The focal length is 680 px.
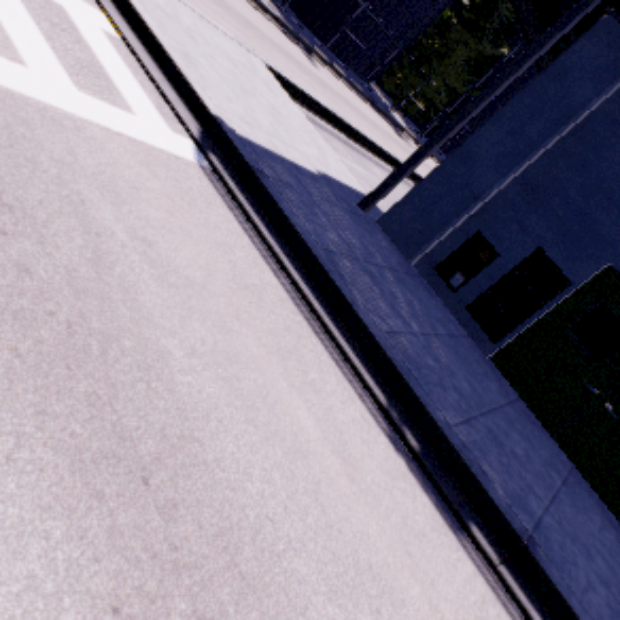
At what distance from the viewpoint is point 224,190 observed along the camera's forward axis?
7.61m

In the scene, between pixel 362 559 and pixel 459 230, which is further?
pixel 459 230

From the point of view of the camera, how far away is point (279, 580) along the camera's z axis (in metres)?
3.90

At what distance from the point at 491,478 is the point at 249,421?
3.38 m

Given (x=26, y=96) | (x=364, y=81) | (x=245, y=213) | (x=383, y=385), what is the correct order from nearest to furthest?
(x=26, y=96)
(x=383, y=385)
(x=245, y=213)
(x=364, y=81)

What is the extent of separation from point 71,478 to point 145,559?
51 centimetres

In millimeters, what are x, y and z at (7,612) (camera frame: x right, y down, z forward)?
(-1105, 1093, 2599)

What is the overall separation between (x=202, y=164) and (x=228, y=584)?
5.15m

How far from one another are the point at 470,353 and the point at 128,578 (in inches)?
314

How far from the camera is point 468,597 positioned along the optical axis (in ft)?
18.1

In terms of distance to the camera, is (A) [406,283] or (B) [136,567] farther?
(A) [406,283]

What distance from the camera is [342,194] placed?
11.2 meters

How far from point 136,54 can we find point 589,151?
22.8 feet

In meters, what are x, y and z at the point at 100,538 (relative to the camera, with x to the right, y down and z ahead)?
(-0.93, 1.00, 3.14)

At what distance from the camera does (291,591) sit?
12.9 ft

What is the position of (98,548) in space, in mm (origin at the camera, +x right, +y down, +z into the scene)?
(-926, 1035, 3095)

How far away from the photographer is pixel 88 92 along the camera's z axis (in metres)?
6.47

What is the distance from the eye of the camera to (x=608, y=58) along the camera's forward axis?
10195 millimetres

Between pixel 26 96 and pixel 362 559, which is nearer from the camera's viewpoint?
pixel 362 559

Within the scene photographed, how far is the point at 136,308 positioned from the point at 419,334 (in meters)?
4.93

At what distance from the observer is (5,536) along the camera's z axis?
2.79 metres

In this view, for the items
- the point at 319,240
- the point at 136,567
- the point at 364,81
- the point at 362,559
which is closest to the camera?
the point at 136,567

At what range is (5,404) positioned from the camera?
3.22 m
